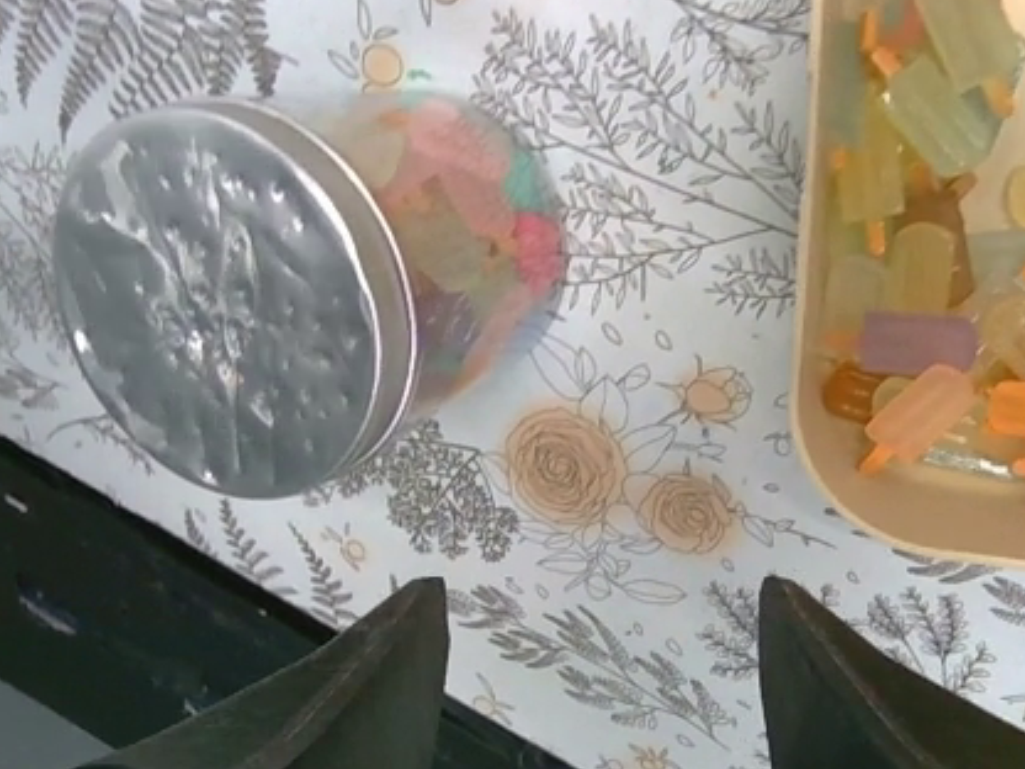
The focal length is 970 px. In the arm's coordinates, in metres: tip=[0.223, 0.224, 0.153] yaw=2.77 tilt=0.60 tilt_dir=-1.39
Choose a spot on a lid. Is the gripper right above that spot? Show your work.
Lid: at (232, 297)
Spot straight below the gripper: (775, 378)
Gap right in the image: about -0.096 m
Gap up in the image: about 0.034 m
Image right, in the arm's axes = (cos(yaw), sin(yaw)) = (cos(2.77), sin(2.77)) = (-0.932, 0.363)
Image up, in the arm's axes = (-sin(yaw), cos(yaw)) = (-0.363, -0.932)
Move = gap right * image right + gap up * image up = -0.096 * (-0.932, 0.363) + 0.034 * (-0.363, -0.932) = (0.077, -0.067) m
Goal = tip + move = (0.223, 0.224) + (0.077, -0.067) = (0.300, 0.157) m
Length of the move = sqrt(0.077^2 + (-0.067)^2) = 0.102 m
Lined up (within 0.02 m)? 0.102 >= 0.02, so no
